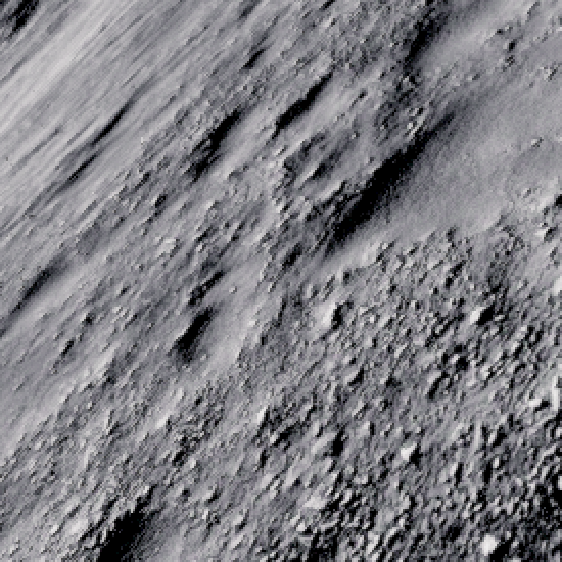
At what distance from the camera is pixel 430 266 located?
2916 mm

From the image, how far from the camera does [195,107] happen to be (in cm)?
732

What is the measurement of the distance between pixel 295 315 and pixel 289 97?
9.46 feet

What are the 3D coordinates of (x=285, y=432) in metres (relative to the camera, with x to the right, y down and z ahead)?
(0.03, 0.65, 2.82)

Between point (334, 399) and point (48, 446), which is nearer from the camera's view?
point (334, 399)

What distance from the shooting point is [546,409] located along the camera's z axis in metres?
2.00

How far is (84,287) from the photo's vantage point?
18.7 feet

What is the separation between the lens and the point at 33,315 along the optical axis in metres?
5.98

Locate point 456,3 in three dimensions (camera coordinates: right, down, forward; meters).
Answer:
(1.32, -2.04, 4.79)

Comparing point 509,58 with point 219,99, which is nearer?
point 509,58

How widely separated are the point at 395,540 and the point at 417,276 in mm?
1245

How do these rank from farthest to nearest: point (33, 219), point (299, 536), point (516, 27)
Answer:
point (33, 219) > point (516, 27) > point (299, 536)

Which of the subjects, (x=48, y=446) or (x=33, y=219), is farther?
(x=33, y=219)

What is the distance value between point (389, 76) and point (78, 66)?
1374 centimetres

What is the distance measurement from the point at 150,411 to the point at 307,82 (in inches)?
126

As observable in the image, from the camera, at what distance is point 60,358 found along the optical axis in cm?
499

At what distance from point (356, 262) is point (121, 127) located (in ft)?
20.4

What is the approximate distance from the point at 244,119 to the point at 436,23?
77.0 inches

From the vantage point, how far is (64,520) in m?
3.51

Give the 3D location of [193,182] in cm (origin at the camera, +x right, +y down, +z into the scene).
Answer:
(-66, -79, 576)

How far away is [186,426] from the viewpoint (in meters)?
3.35

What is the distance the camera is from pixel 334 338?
9.95 feet

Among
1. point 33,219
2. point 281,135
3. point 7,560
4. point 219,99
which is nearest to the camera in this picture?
point 7,560
